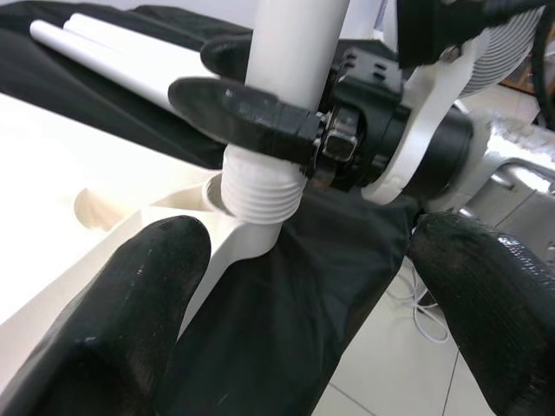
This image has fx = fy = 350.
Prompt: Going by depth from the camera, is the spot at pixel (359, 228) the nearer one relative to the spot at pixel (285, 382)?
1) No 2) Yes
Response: 1

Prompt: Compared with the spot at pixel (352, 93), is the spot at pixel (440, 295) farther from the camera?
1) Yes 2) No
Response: 2

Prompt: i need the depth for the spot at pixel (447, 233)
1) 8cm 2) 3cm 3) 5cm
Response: 1

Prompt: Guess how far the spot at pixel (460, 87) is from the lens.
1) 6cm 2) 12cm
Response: 2

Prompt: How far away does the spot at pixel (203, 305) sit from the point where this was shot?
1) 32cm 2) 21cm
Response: 2

